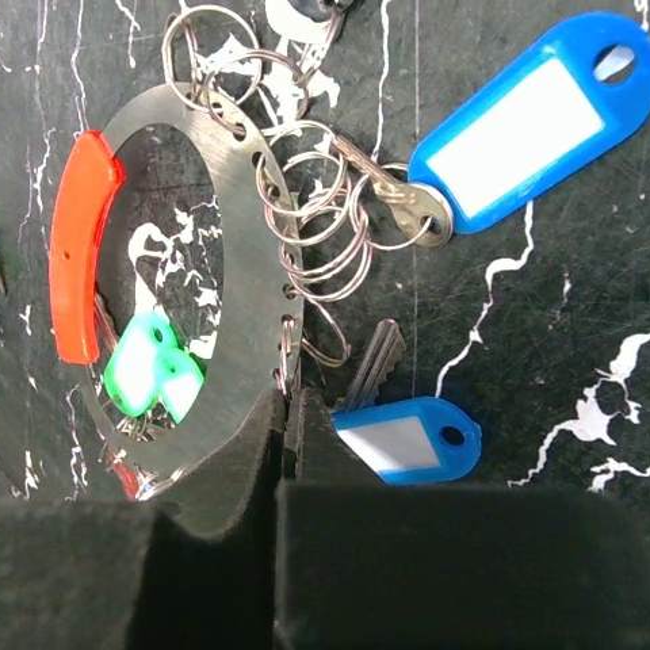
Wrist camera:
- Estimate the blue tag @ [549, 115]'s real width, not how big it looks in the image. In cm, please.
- about 2.2 centimetres
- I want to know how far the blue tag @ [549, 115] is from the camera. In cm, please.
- about 10.1 centimetres
